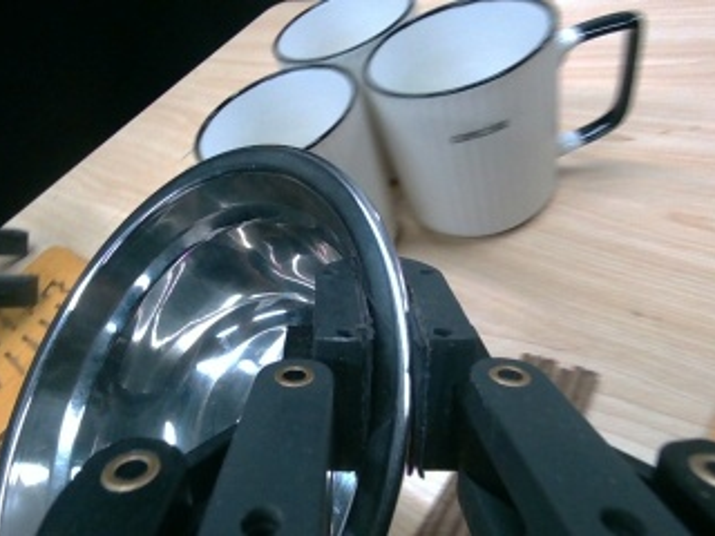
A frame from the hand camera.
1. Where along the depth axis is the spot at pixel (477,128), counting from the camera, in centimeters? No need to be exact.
21 centimeters
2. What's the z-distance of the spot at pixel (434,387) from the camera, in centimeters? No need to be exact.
8 centimeters
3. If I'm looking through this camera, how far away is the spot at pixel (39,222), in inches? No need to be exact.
18 inches
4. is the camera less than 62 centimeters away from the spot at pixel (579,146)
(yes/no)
yes
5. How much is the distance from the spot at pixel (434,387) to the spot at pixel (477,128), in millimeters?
162 millimeters
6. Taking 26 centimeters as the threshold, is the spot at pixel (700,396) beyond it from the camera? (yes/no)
no
